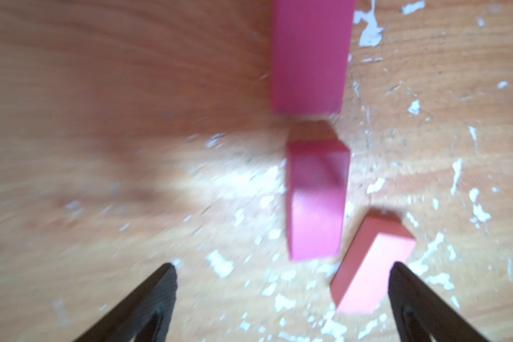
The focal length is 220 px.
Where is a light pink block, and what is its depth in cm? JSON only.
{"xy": [384, 244], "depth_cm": 12.4}
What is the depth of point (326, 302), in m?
0.158
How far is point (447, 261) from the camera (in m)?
0.162
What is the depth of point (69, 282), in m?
0.118
